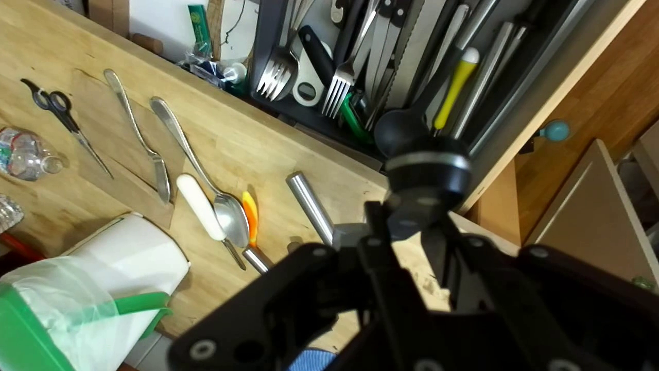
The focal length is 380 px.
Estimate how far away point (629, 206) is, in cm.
90.9
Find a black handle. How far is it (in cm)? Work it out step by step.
Position in the image: (319, 57)
Edges: (302, 27), (331, 79)
Apparent size = √((331 − 302)² + (79 − 27)²) = 60 px
Physical size ≈ 8.2 cm
Distance = focal length × physical size / apparent size = 380 × 8.2 / 60 = 51.9 cm
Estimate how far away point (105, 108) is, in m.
0.492
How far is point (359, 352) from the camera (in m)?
0.084
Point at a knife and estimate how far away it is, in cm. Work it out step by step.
Position in the image: (113, 80)
Edges: (112, 70), (169, 196)
Apparent size = √((169 − 112)² + (196 − 70)²) = 138 px
Physical size ≈ 17.7 cm
Distance = focal length × physical size / apparent size = 380 × 17.7 / 138 = 48.7 cm
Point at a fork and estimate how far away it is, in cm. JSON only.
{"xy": [344, 78], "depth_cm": 52.4}
